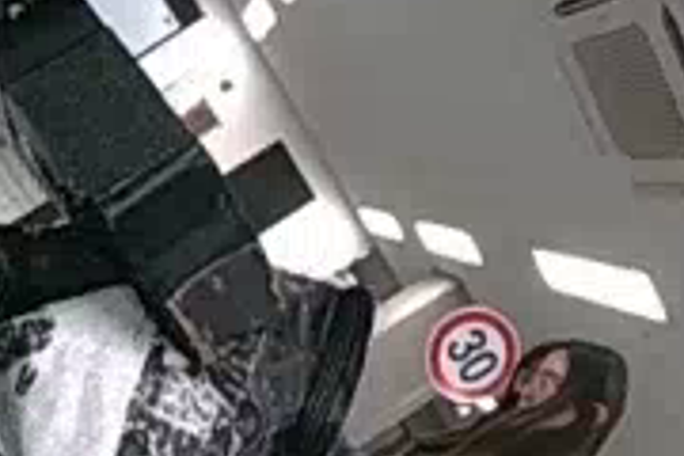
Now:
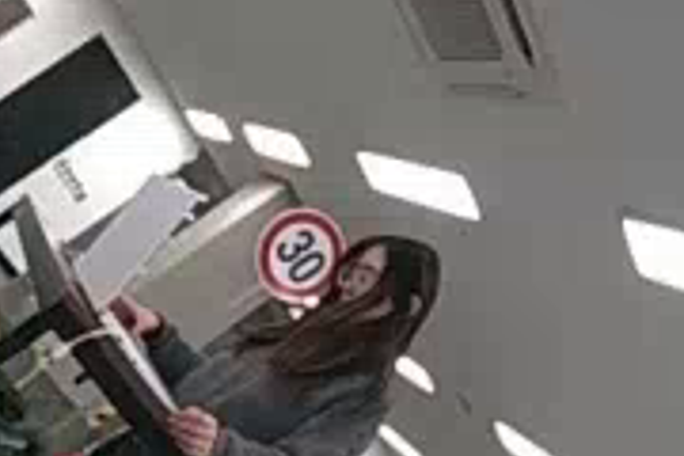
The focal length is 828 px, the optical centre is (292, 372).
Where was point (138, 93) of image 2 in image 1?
[313, 193]
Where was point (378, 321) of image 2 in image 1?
[559, 430]
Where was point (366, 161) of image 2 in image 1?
[543, 259]
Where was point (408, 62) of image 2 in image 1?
[590, 160]
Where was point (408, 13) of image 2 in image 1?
[591, 111]
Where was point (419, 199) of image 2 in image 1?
[601, 299]
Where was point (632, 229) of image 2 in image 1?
out of view
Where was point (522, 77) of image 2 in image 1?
out of view
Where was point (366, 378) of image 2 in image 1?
out of view
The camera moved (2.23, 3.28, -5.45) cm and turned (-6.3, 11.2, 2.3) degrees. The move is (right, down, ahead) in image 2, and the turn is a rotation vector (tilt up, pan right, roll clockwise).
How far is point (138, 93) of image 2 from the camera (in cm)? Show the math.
In image 1: (313, 193)
Lens distortion: small
With the camera's turn undone = (313, 193) rotated by (6.3, -11.2, -2.3) degrees = (138, 94)
Disparity in y = 94 - 93 = 1 px, too small to triangulate
Depth by eye ≈ 771.3 cm
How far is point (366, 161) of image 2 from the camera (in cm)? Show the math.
In image 1: (543, 259)
Lens distortion: small
With the camera's turn undone = (543, 259) rotated by (6.3, -11.2, -2.3) degrees = (371, 164)
Disparity in x = 371 - 366 = 5 px, too small to triangulate
Depth by eye ≈ 506.4 cm
